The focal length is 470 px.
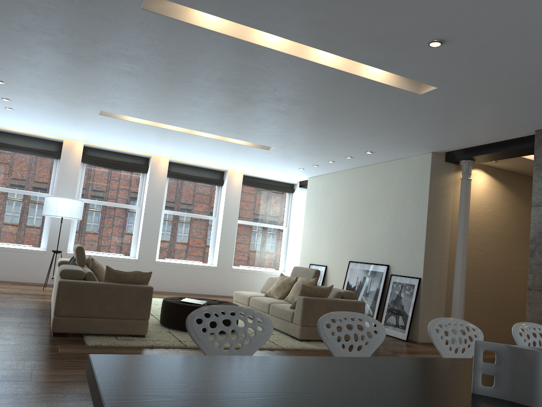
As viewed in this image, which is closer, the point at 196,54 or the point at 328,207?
the point at 196,54

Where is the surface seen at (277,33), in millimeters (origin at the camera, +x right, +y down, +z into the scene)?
(57, -1474, 4065)

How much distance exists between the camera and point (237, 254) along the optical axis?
11.7 metres

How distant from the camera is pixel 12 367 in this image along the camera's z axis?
12.1 ft

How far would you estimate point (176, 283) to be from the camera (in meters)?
10.7

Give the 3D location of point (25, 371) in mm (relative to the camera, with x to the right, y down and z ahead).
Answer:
(-1900, 1297, 3634)

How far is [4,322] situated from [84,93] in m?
3.08

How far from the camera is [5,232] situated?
378 inches

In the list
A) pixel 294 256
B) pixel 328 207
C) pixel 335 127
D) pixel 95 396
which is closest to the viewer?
pixel 95 396

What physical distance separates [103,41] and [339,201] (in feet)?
20.4

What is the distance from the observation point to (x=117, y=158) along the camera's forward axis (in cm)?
1057

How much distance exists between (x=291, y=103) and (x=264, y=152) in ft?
10.1

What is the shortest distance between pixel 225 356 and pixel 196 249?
32.1 feet

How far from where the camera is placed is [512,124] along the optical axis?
5.79 metres

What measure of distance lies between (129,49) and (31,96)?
115 inches

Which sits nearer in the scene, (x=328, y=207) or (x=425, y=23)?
(x=425, y=23)

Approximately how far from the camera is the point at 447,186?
25.0ft

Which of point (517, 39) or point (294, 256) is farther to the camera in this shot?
point (294, 256)

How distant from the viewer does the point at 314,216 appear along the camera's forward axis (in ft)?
34.9

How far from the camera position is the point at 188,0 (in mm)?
3684

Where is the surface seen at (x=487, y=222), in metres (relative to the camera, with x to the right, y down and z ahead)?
(3.68, 0.33, 7.97)

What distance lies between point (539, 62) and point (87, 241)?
9.09 meters

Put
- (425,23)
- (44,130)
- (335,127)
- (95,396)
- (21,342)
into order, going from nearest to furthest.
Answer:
(95,396) → (425,23) → (21,342) → (335,127) → (44,130)
